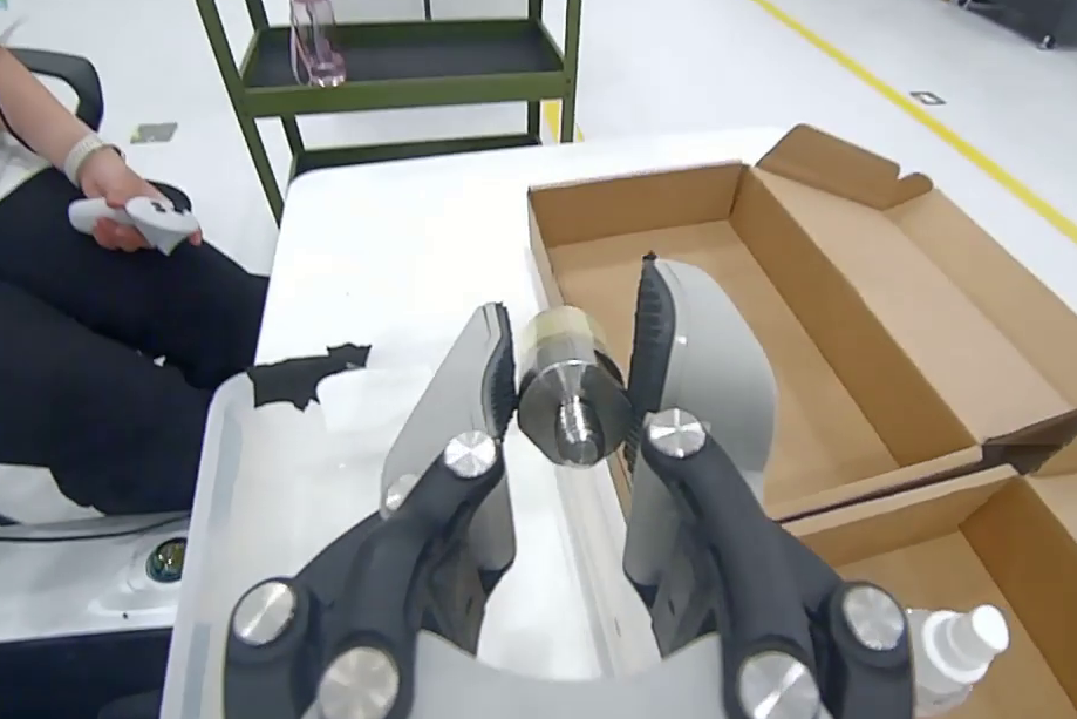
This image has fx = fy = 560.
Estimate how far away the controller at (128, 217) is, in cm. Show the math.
Physical span ≈ 12.6 cm
Opposite edges: (72, 203), (191, 233)
Apparent span = √((191 − 72)² + (233 − 203)²) = 123 px
Depth = focal length × physical span ÷ apparent span = 560 × 12.6 ÷ 123 = 57.4 cm
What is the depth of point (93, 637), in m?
0.489
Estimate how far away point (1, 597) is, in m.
0.498
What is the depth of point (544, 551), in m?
0.342
